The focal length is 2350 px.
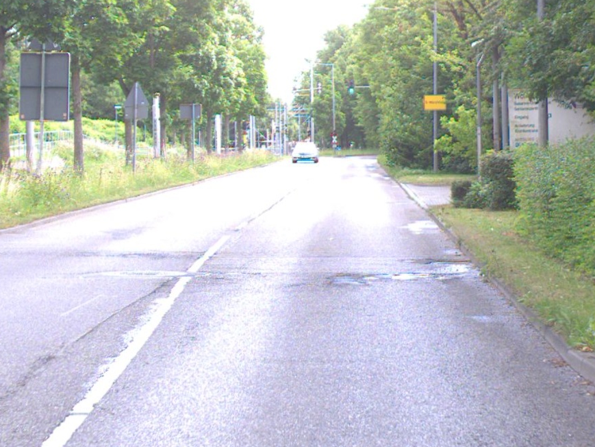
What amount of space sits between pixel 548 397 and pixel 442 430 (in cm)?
191

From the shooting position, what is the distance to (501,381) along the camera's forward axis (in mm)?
15389

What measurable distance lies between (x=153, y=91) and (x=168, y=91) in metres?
1.22

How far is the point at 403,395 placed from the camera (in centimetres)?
1449

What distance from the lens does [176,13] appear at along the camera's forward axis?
6358 cm

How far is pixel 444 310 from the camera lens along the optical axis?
21.6 metres

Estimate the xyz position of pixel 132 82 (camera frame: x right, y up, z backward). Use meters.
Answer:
(-5.29, 4.48, -75.19)

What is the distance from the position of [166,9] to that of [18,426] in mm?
52320

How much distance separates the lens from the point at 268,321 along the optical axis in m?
20.2

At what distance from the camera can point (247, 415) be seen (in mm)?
13325

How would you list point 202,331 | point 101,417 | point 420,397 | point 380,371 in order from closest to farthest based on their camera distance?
1. point 101,417
2. point 420,397
3. point 380,371
4. point 202,331

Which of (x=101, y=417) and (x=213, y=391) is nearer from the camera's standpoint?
(x=101, y=417)

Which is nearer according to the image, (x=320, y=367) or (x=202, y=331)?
(x=320, y=367)

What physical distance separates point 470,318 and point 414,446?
29.0 feet

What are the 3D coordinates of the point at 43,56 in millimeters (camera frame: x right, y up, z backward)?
(-6002, 3915, -55497)

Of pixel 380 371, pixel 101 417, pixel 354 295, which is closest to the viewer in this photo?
pixel 101 417

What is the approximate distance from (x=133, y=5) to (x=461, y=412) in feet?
163

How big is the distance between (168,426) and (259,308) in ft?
28.5

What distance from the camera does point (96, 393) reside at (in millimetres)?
14267

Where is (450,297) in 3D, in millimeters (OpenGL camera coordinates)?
(1515, -733, -23261)

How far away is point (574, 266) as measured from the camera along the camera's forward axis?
25.8 meters

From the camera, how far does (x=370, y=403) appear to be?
14.0 metres

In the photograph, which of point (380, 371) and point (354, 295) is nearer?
point (380, 371)
